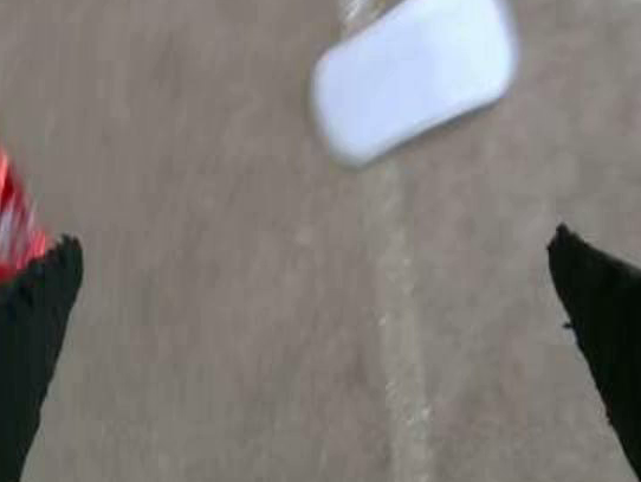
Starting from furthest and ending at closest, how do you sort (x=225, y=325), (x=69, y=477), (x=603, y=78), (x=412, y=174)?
1. (x=603, y=78)
2. (x=412, y=174)
3. (x=225, y=325)
4. (x=69, y=477)

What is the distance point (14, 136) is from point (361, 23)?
312 millimetres

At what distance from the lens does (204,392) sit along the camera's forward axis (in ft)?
1.345

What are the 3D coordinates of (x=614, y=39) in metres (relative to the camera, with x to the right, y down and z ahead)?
(0.341, -0.176, 0.705)

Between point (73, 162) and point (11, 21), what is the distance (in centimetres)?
9.2

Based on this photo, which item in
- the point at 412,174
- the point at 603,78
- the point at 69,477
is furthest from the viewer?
the point at 603,78

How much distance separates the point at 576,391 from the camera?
0.560 metres

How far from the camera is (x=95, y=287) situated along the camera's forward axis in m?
0.392

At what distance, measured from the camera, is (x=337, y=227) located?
48.8 centimetres

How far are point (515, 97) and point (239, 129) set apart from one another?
0.996 ft

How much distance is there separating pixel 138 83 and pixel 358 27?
0.212 m

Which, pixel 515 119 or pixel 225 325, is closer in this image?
pixel 225 325

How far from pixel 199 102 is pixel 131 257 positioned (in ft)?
0.367

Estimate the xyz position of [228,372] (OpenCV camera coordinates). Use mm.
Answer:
(-68, 73, 421)

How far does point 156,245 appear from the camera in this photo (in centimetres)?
41.8

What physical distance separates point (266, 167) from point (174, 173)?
0.251ft

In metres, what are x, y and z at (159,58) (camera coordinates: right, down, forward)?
(-0.129, -0.109, 0.451)

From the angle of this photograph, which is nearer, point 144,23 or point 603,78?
point 144,23

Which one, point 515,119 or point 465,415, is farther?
point 515,119

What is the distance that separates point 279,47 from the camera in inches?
19.74

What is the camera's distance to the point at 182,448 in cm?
39.6

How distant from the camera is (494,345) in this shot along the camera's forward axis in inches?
20.93

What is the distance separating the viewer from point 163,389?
15.69 inches
